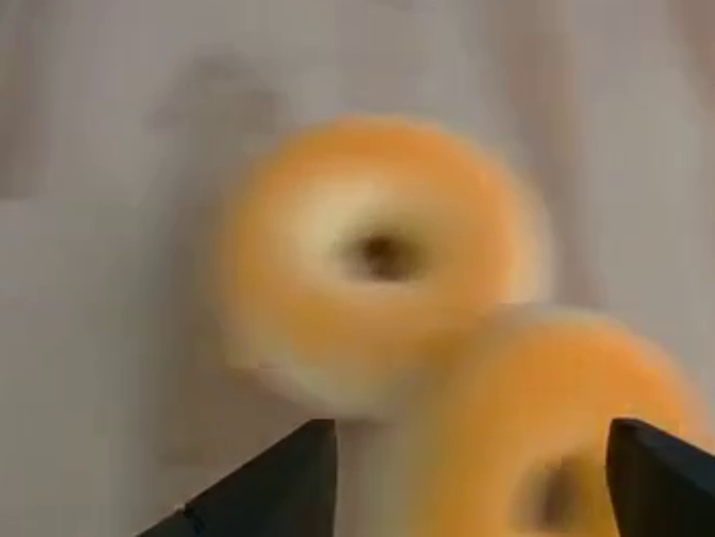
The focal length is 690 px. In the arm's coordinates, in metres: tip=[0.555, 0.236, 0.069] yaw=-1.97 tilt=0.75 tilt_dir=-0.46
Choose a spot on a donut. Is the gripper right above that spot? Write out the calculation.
Donut: pixel (381, 241)
Spot straight below the gripper: (470, 483)
Gap right in the picture ≈ -0.019 m
Gap up in the picture ≈ 0.065 m
Picture right, in the arm's axes = (cos(yaw), sin(yaw)) = (cos(-1.97), sin(-1.97)) = (-0.389, -0.921)
Picture up, in the arm's axes = (-sin(yaw), cos(yaw)) = (0.921, -0.389)
Move = gap right · picture right + gap up · picture up = -0.019 · (-0.389, -0.921) + 0.065 · (0.921, -0.389) = (0.067, -0.008) m
Target = tip + move = (0.555, 0.236) + (0.067, -0.008) = (0.622, 0.228) m
Length of the move = √(0.067² + (-0.008)²) = 0.067 m
Lined up (within 0.02 m)? 0.067 ≥ 0.02, so no
